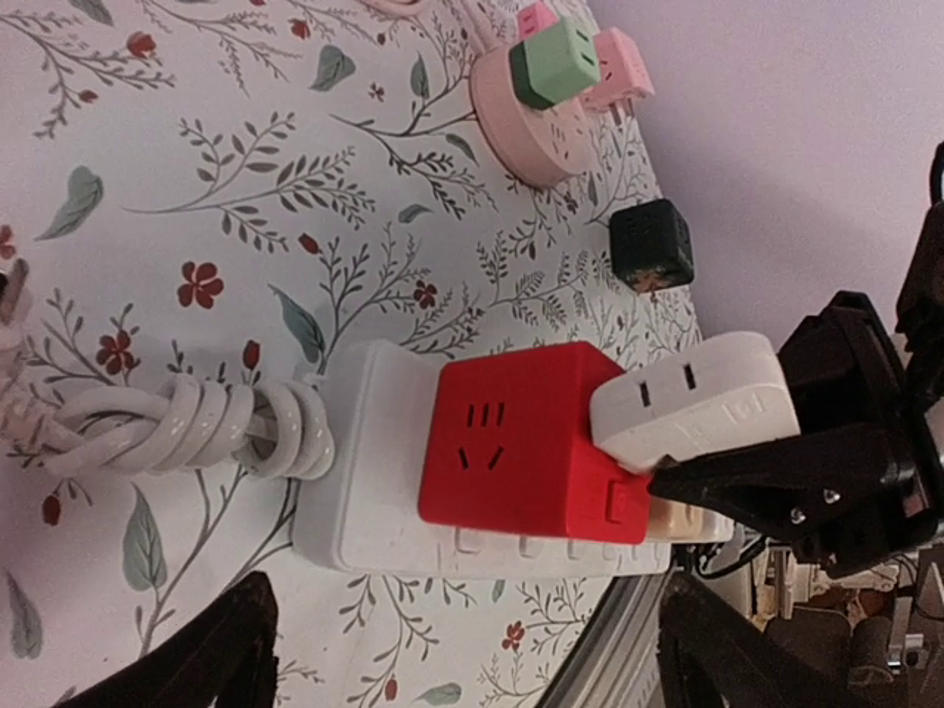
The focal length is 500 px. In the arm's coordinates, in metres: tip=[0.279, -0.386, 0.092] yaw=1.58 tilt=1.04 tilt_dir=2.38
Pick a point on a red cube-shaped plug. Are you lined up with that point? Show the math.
Red cube-shaped plug: at (516, 465)
Spot straight below the gripper: (263, 545)
Offset right in the image ≈ 0.044 m
Offset up in the image ≈ 0.030 m
Image right, in the arm's axes = (cos(yaw), sin(yaw)) = (cos(1.58), sin(1.58)) = (-0.009, 1.000)
Image up, in the arm's axes = (-sin(yaw), cos(yaw)) = (-1.000, -0.009)
Move = offset right × image right + offset up × image up = 0.044 × (-0.009, 1.000) + 0.030 × (-1.000, -0.009) = (-0.030, 0.044) m
New position = tip + move = (0.279, -0.386) + (-0.030, 0.044) = (0.249, -0.342) m
Distance to move = √((-0.030)² + 0.044²) = 0.053 m
Lined up (within 0.02 m)? 0.053 ≥ 0.02, so no
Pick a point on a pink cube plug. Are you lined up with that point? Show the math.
Pink cube plug: at (624, 73)
Spot straight below the gripper: (263, 545)
Offset right in the image ≈ 0.236 m
Offset up in the image ≈ 0.337 m
Image right, in the arm's axes = (cos(yaw), sin(yaw)) = (cos(1.58), sin(1.58)) = (-0.009, 1.000)
Image up, in the arm's axes = (-sin(yaw), cos(yaw)) = (-1.000, -0.009)
Move = offset right × image right + offset up × image up = 0.236 × (-0.009, 1.000) + 0.337 × (-1.000, -0.009) = (-0.339, 0.233) m
New position = tip + move = (0.279, -0.386) + (-0.339, 0.233) = (-0.060, -0.153) m
Distance to move = √((-0.339)² + 0.233²) = 0.411 m
Lined up (within 0.02 m)? 0.411 ≥ 0.02, so no
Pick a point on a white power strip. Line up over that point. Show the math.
White power strip: at (359, 524)
Spot straight below the gripper: (263, 545)
Offset right in the image ≈ 0.018 m
Offset up in the image ≈ 0.011 m
Image right, in the arm's axes = (cos(yaw), sin(yaw)) = (cos(1.58), sin(1.58)) = (-0.009, 1.000)
Image up, in the arm's axes = (-sin(yaw), cos(yaw)) = (-1.000, -0.009)
Move = offset right × image right + offset up × image up = 0.018 × (-0.009, 1.000) + 0.011 × (-1.000, -0.009) = (-0.011, 0.018) m
New position = tip + move = (0.279, -0.386) + (-0.011, 0.018) = (0.268, -0.368) m
Distance to move = √((-0.011)² + 0.018²) = 0.021 m
Lined up already (within 0.02 m)? 0.021 ≥ 0.02, so no
